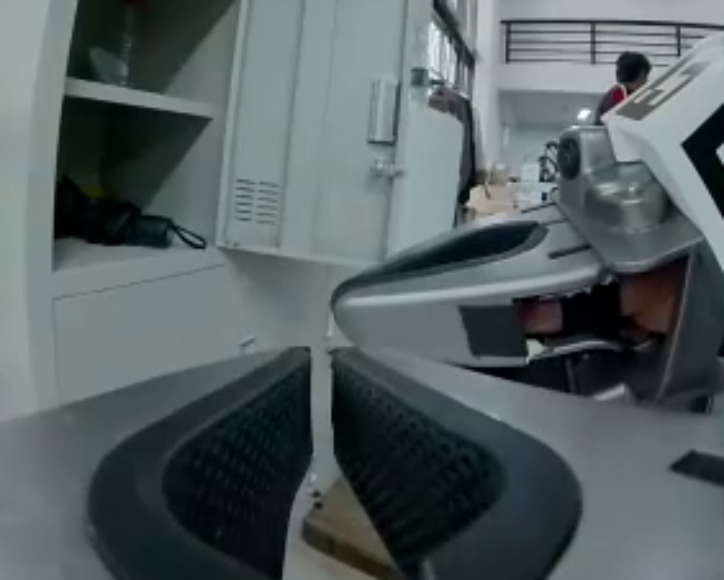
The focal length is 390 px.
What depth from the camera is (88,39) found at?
0.505m

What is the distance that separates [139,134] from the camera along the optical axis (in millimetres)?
609

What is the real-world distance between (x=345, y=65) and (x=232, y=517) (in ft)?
1.703

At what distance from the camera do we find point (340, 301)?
14.9 cm

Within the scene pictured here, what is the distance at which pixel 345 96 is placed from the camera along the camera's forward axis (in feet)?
1.570

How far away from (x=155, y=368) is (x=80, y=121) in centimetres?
52.4

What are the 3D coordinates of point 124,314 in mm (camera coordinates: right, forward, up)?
(-282, 431, -44)

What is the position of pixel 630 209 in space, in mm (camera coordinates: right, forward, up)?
(91, 119, 22)

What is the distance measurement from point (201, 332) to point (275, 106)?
0.352m

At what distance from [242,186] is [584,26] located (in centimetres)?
716.4

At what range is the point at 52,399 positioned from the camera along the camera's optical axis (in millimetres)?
373

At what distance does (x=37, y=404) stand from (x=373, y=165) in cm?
50.2

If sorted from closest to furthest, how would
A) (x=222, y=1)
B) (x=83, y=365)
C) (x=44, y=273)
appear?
(x=44, y=273) → (x=83, y=365) → (x=222, y=1)

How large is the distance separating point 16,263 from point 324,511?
1093 mm

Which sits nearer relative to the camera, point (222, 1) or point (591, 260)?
point (591, 260)

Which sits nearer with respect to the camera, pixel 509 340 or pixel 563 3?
pixel 509 340

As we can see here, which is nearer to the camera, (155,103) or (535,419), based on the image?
(535,419)

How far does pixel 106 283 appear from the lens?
0.396 metres

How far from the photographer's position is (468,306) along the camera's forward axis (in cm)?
13.1

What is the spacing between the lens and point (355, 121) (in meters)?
0.490

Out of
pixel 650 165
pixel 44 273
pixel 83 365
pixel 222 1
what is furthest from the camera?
pixel 222 1

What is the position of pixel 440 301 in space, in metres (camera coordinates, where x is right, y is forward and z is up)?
(0.026, 0.134, -0.004)

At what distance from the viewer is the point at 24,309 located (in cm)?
31.7
